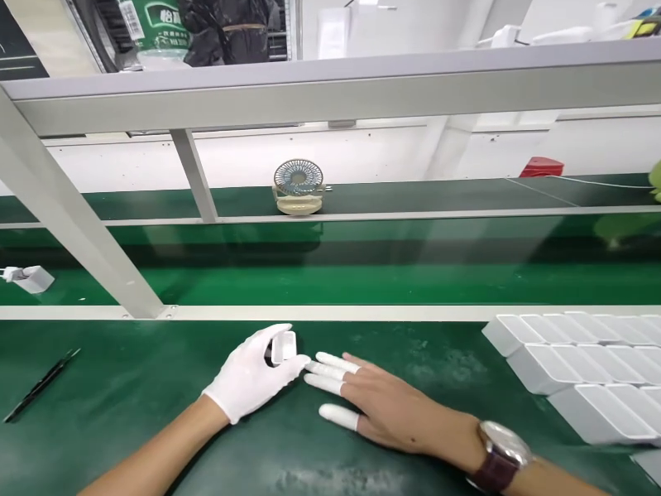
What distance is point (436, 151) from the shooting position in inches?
92.05

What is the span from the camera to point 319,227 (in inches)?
38.47

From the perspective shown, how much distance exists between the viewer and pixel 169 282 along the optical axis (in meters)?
0.495

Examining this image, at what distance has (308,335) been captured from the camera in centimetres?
43.9

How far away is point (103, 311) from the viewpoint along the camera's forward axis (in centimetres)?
43.8

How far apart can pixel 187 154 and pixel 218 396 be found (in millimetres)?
666

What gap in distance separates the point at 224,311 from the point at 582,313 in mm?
581

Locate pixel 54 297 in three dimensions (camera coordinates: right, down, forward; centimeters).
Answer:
(-67.0, 16.2, 52.0)

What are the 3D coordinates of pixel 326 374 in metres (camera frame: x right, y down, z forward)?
(-0.009, 0.228, 0.366)

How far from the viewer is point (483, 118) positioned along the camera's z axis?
1.796 metres

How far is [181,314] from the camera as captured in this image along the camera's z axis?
45.8 cm

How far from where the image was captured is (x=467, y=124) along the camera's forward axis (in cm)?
183.8

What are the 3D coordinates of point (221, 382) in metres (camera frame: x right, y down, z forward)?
(-0.132, 0.216, 0.303)

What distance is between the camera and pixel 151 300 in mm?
426
